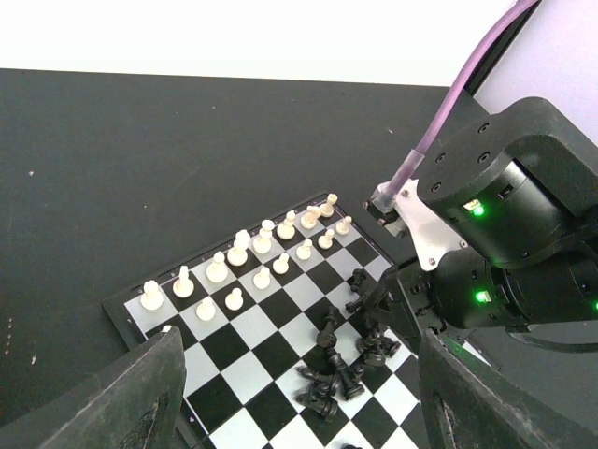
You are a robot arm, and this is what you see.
Along the camera's viewing axis, the surface at (505, 319) is 22.1 cm out.
The range from the camera to the surface at (560, 105) is 71.4 cm.
The estimated depth of the surface at (384, 234) from the camera is 46.9 cm.
Measured point to point, the surface at (560, 105) and the surface at (566, 330) are 48.7 cm apart.
The surface at (384, 234) lies at a distance from the surface at (453, 166) of about 29.1 cm.
Between the surface at (68, 273) and the surface at (505, 319), the distance is 35.1 cm.
Of the two, the surface at (566, 330) and the surface at (453, 166), the farther is the surface at (566, 330).
